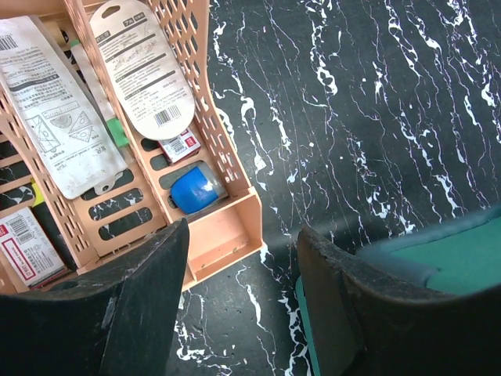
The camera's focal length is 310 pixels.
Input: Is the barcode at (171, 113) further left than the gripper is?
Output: yes
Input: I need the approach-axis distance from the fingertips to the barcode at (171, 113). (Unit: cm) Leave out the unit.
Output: 18.3
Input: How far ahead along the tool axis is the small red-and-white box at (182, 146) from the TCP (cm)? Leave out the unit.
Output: 17.5
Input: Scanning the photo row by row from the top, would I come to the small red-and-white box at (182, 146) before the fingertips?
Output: yes
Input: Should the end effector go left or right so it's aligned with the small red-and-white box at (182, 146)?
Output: left
